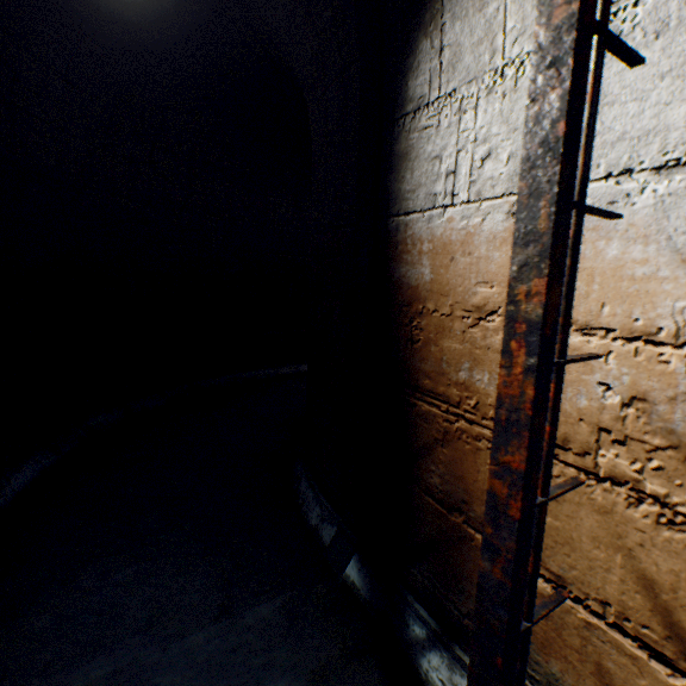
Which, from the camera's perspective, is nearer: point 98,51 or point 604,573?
point 604,573

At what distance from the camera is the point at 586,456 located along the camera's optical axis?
0.88 m

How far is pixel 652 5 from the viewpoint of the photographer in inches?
28.1

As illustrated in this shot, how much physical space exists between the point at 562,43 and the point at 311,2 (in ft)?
5.47

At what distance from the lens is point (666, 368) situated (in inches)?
29.1

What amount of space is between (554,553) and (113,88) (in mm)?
3875

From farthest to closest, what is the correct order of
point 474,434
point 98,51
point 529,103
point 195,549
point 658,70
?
point 98,51
point 195,549
point 474,434
point 658,70
point 529,103

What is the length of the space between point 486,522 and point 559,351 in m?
0.37

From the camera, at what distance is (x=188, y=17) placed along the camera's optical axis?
2.59 metres

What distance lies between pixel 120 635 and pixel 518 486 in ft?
5.32

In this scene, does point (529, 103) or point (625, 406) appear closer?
point (529, 103)

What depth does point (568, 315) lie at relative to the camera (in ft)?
2.43

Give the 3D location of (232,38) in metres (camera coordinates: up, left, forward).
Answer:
(2.25, 0.80, 2.78)

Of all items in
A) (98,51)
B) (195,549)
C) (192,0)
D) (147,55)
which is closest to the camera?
(195,549)

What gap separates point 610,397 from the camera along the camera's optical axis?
0.83 m

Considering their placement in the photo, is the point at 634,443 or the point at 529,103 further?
the point at 634,443

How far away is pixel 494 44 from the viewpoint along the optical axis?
1.02 meters

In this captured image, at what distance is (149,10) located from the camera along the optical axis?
2.50m

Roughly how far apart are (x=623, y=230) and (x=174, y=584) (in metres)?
2.08

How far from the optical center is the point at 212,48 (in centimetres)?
294

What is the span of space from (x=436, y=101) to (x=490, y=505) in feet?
3.94

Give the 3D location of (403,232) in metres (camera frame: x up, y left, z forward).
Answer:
(0.41, -0.23, 1.39)

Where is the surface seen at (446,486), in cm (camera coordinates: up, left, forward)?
(-48, -35, 128)
